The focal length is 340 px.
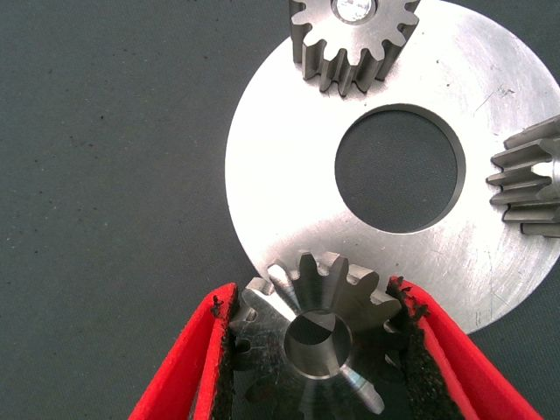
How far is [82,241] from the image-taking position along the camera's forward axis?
5.55 inches

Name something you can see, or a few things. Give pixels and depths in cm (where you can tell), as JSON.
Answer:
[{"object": "larger gear", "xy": [319, 316]}, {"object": "silver disc", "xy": [280, 167], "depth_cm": 13.3}]

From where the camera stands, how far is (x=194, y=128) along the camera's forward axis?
5.59 inches

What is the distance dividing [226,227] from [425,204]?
0.270 feet

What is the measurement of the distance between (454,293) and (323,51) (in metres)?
0.104

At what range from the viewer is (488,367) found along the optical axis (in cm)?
6.3

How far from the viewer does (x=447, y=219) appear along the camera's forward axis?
131mm

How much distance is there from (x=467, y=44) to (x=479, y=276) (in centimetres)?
9.3

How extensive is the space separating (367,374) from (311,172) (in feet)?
0.250

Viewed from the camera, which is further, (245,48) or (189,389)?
(245,48)

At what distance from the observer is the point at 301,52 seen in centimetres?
12.5

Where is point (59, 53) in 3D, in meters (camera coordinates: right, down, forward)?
(-0.100, -0.067, 0.147)

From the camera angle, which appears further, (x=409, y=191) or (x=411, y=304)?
(x=409, y=191)

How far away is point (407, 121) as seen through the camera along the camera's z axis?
0.138m

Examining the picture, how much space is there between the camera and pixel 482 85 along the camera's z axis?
0.132m

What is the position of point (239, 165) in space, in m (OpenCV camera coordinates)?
(-0.018, -0.016, 0.133)

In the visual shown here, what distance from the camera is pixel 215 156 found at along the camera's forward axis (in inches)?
5.54
